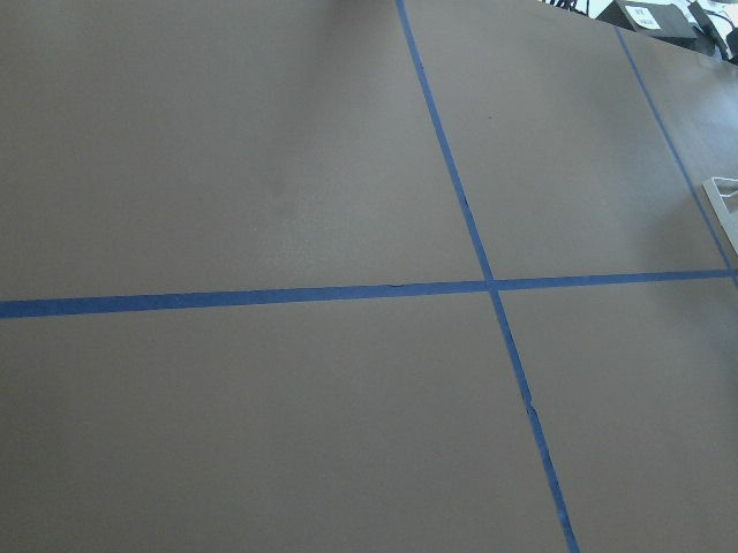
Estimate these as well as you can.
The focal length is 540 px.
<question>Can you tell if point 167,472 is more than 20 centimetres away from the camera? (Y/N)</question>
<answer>Y</answer>
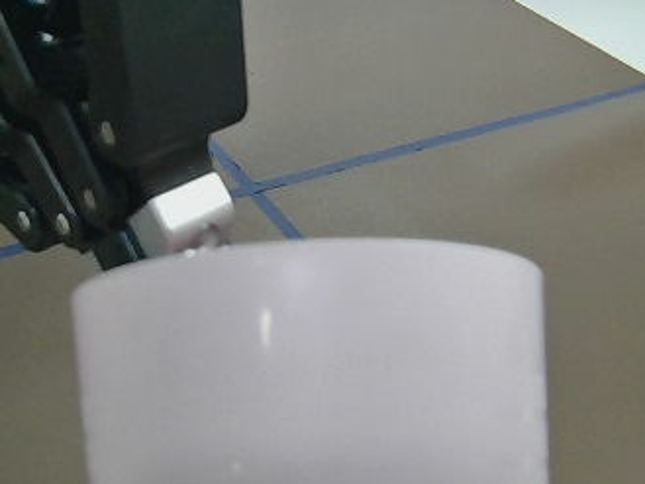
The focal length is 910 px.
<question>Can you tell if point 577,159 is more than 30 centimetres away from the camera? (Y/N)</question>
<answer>Y</answer>
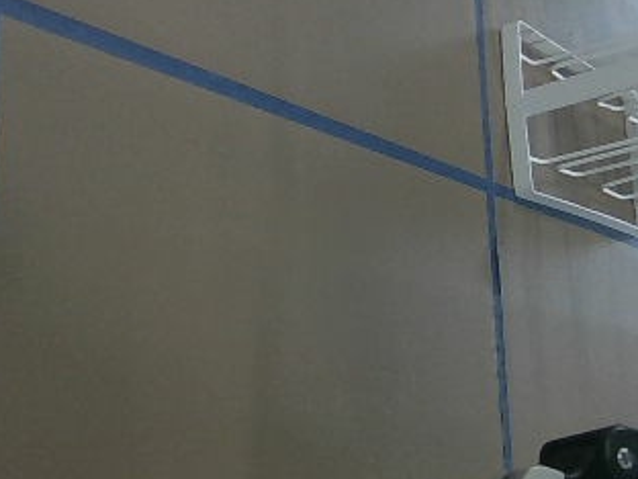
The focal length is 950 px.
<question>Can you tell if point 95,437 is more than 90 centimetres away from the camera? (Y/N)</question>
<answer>N</answer>
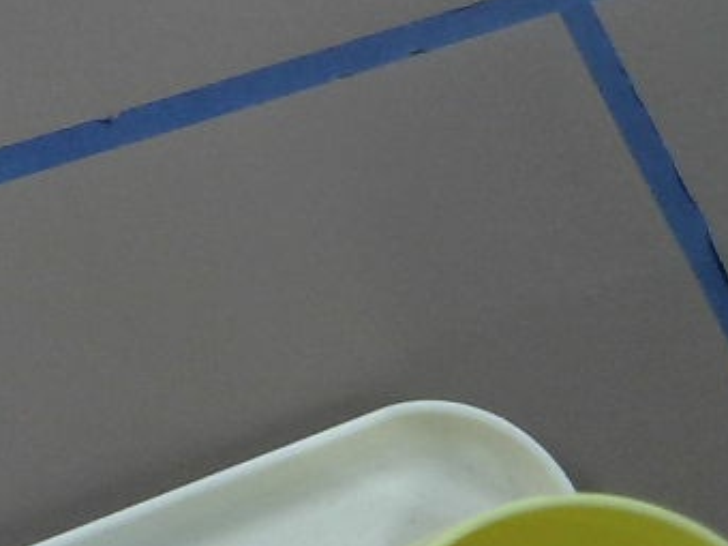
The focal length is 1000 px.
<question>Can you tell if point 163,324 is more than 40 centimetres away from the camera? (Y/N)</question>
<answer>N</answer>
